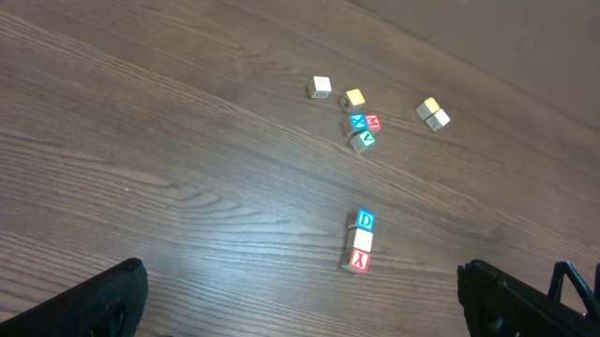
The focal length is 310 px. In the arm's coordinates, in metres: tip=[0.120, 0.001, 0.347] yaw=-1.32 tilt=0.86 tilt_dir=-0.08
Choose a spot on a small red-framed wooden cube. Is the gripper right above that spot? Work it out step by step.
Small red-framed wooden cube: pixel (357, 257)
Where the gripper would land: (205, 277)
Gap right in the picture: about 0.218 m
Gap up in the picture: about 0.031 m
Picture right, in the arm's axes = (cos(yaw), sin(yaw)) = (cos(-1.32), sin(-1.32)) = (0.248, -0.969)
Picture up, in the arm's axes = (-sin(yaw), cos(yaw)) = (0.969, 0.248)
Move = gap right * picture right + gap up * picture up = 0.218 * (0.248, -0.969) + 0.031 * (0.969, 0.248) = (0.084, -0.204) m
Goal = tip + move = (0.120, 0.001) + (0.084, -0.204) = (0.204, -0.203) m
Distance to move = sqrt(0.084^2 + (-0.204)^2) = 0.221 m
Lined up (within 0.02 m)? 0.221 >= 0.02, so no
